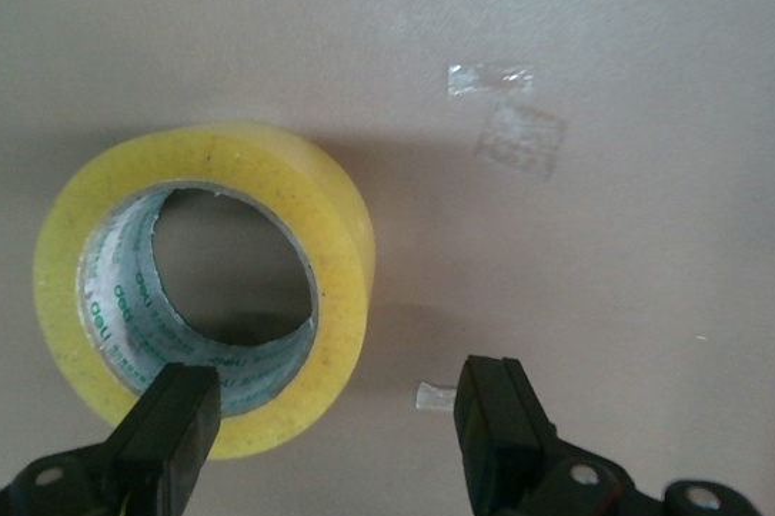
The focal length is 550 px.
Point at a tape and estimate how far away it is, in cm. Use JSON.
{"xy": [112, 324], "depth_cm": 18.3}
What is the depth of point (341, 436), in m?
0.232
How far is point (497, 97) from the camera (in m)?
0.200
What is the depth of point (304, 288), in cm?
21.8
